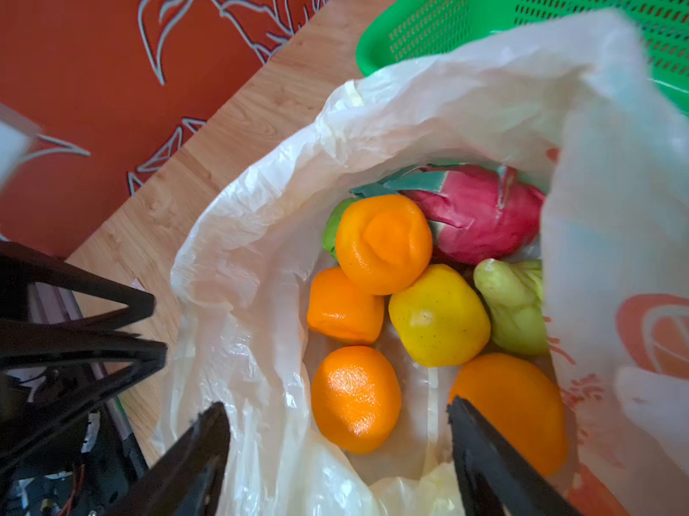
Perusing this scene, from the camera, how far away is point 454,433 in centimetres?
9.4

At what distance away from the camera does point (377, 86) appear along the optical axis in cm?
13.5

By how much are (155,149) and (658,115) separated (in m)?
0.639

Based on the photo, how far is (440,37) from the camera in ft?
1.252

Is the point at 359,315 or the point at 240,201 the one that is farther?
the point at 359,315

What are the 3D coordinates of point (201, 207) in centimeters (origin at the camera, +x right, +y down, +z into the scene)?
(-21.5, -7.2, 43.1)

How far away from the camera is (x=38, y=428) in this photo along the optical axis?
127 mm

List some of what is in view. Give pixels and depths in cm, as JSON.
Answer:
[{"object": "lemon", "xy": [439, 314], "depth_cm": 21.1}, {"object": "dragon fruit", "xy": [477, 213], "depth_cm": 22.7}]

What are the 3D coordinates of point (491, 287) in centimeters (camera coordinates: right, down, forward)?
(10.3, 1.9, 20.5)

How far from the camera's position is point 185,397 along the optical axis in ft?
0.546

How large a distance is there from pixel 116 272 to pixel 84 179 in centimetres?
17.6

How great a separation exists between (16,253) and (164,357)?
9.3 cm

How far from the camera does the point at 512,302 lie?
0.204 metres

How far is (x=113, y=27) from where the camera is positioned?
1.327ft

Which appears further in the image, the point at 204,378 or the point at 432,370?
the point at 432,370

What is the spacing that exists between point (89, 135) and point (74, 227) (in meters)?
0.154

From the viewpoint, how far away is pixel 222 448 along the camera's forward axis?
8.9 cm

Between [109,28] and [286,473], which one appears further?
[109,28]
